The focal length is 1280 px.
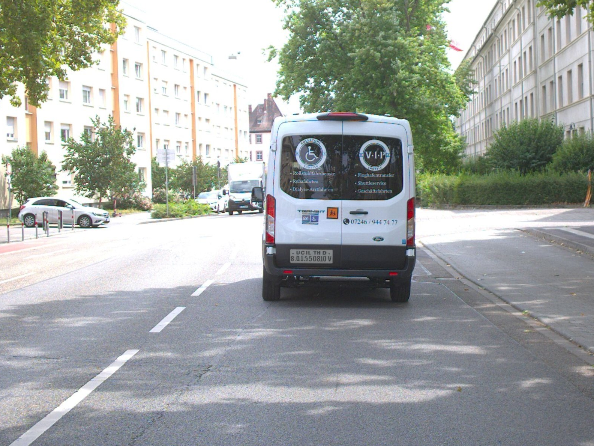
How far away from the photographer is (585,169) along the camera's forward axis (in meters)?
50.4

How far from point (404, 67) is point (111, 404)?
64530 mm

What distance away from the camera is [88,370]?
11.0 metres

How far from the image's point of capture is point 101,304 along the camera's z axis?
55.2 ft

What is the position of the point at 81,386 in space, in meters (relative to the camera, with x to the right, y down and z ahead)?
(-1.69, 1.28, 10.13)

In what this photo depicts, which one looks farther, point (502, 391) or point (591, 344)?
point (591, 344)

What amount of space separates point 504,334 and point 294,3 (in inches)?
2428

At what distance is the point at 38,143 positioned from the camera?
72845 millimetres

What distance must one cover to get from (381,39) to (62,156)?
19171 millimetres

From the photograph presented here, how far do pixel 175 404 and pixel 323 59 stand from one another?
66.1 metres

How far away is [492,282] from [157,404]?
38.7 ft

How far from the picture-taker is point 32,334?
536 inches

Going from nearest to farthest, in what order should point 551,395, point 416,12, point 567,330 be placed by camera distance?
point 551,395, point 567,330, point 416,12

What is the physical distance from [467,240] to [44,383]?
21.0m

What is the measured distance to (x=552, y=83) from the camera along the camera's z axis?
253 feet

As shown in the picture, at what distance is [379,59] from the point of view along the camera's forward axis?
72.7 metres

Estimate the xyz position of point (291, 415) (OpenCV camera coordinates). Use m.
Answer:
(-0.04, 1.32, 8.89)

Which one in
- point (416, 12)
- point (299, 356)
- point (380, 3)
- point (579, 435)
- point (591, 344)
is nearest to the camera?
point (579, 435)

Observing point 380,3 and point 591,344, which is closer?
point 591,344

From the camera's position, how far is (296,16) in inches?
2857

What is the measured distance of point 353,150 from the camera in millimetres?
15959

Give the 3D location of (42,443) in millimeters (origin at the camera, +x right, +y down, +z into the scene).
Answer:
(-1563, 1347, 7924)

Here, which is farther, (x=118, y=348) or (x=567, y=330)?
(x=567, y=330)
